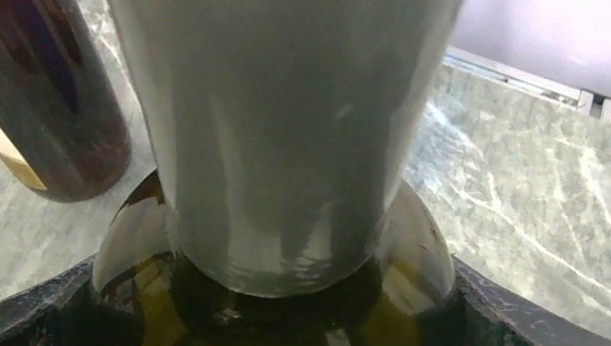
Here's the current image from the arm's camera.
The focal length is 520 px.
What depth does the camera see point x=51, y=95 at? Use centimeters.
Its depth is about 25.5 centimeters.

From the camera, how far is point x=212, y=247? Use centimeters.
Looks like 8.0 centimeters.

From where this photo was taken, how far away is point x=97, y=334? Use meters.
I'd estimate 0.101 meters.

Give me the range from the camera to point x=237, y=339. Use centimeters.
I'd say 8.5 centimeters.

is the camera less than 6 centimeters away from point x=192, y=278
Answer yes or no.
no

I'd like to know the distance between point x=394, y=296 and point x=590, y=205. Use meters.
The distance is about 0.294 meters.

